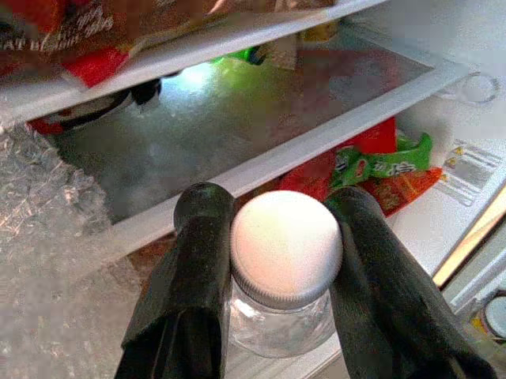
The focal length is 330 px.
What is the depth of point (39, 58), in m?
0.162
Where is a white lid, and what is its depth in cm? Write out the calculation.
Location: (287, 246)
Edge pixels: (286, 191), (286, 309)
Span in the image = 309 - 191 = 118 px
Physical span ≈ 2.8 cm
Depth = focal length * physical span / span in the image = 330 * 2.8 / 118 = 7.8 cm
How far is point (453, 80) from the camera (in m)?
0.450
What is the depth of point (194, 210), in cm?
8.5
